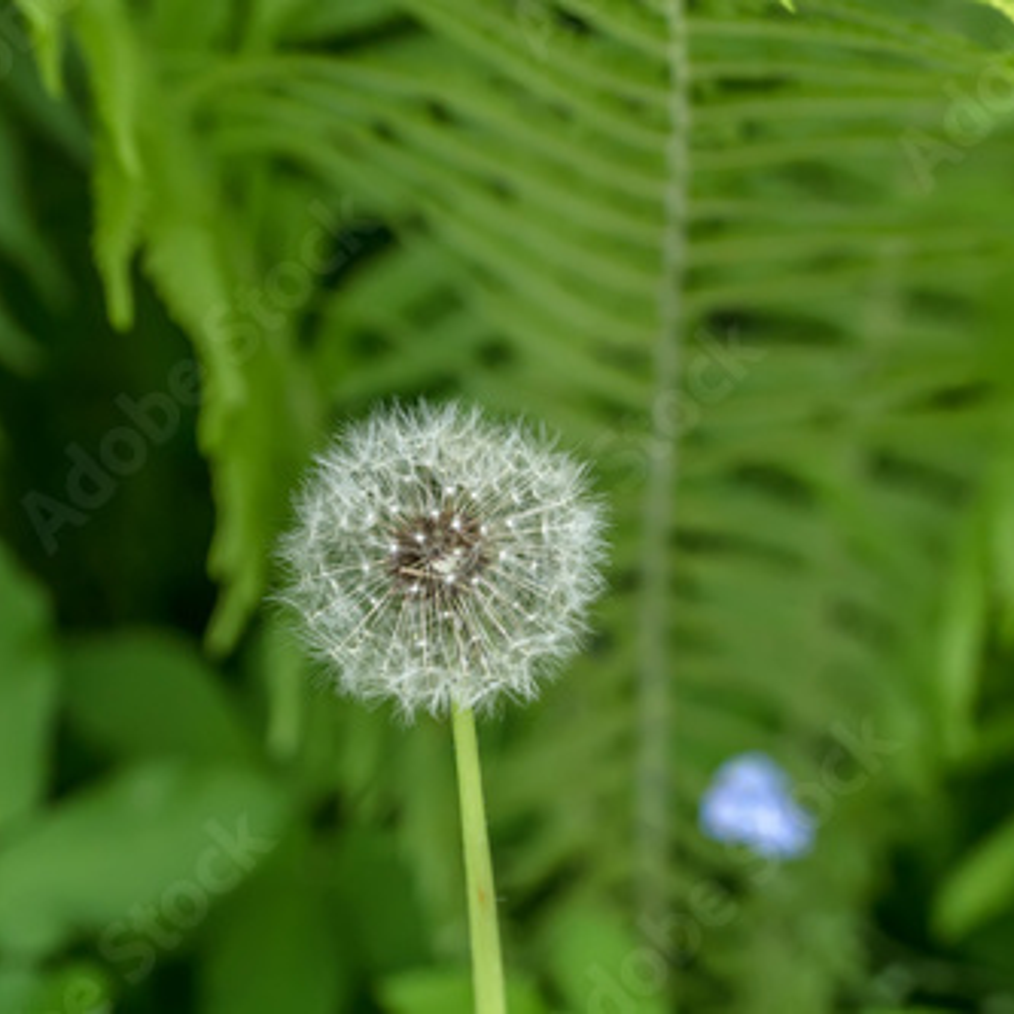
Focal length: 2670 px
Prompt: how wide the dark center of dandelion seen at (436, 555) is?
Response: 0.5 inches

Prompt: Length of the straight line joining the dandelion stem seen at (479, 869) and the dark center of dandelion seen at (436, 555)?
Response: 1.6 inches

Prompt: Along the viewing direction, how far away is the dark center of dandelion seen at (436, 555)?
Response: 13.8 inches

